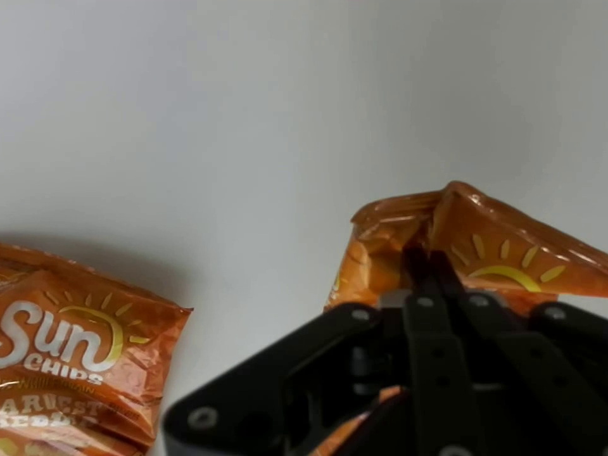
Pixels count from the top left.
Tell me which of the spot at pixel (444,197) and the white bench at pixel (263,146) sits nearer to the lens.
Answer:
That would be the spot at pixel (444,197).
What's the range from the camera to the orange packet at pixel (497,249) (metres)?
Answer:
It's roughly 0.156 metres from the lens.
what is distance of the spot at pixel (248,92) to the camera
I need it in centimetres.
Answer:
The spot at pixel (248,92) sits about 27.6 centimetres away.
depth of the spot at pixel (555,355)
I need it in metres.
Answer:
Approximately 0.093 metres.
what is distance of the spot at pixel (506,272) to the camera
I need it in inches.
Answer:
I'd say 6.1 inches.
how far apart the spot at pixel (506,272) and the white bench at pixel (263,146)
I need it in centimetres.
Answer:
That's roughly 16.6 centimetres.
